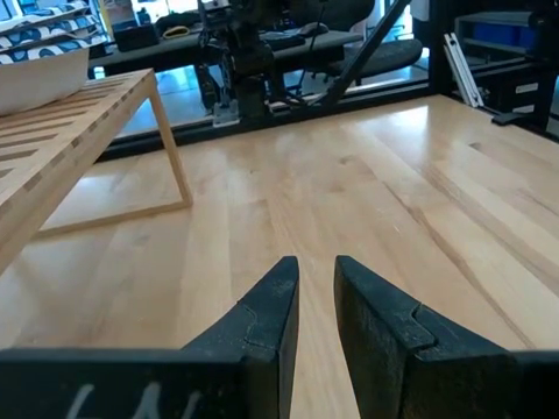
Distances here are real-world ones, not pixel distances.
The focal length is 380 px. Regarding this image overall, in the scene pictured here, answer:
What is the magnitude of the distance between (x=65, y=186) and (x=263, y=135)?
0.530 m

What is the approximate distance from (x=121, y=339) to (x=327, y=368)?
0.555 ft

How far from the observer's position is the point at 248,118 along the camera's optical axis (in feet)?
2.360

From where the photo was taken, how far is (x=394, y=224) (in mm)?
395

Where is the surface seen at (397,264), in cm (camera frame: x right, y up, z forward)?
(10.8, -5.0, 34.0)

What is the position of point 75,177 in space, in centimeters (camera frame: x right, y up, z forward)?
(-10.6, 1.7, 19.6)

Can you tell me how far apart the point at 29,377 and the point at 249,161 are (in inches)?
22.36

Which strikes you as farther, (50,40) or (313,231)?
(313,231)

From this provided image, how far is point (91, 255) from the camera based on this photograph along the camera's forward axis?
427mm

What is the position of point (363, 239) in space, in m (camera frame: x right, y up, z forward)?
(0.086, -0.030, 0.382)

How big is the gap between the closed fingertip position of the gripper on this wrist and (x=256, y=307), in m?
0.040

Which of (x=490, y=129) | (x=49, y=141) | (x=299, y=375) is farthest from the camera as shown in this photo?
(x=490, y=129)

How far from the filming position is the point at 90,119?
241 mm

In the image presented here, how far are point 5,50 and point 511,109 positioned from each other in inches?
31.64

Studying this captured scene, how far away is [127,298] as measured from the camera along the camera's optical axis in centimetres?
35.1

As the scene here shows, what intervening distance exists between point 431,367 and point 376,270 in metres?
0.296

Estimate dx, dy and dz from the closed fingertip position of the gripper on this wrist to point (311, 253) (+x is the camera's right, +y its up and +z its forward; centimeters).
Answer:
(2.0, -2.3, 26.7)

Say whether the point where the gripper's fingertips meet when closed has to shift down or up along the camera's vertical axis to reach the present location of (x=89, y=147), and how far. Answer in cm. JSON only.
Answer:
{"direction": "up", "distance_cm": 5.6}

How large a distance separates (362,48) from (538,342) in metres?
0.581

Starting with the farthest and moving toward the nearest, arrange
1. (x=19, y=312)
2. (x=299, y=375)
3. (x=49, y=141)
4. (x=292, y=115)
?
1. (x=292, y=115)
2. (x=19, y=312)
3. (x=299, y=375)
4. (x=49, y=141)

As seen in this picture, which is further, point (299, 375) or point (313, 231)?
point (313, 231)

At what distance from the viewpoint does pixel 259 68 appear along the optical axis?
0.674 meters

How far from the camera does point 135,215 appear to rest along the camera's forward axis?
1.603 feet

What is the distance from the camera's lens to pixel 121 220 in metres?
0.487

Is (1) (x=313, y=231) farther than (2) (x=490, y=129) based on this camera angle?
No

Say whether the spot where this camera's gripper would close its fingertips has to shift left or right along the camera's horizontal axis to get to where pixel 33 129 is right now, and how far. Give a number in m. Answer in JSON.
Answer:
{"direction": "left", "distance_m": 0.170}

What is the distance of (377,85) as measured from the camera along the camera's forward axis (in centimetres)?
78.0
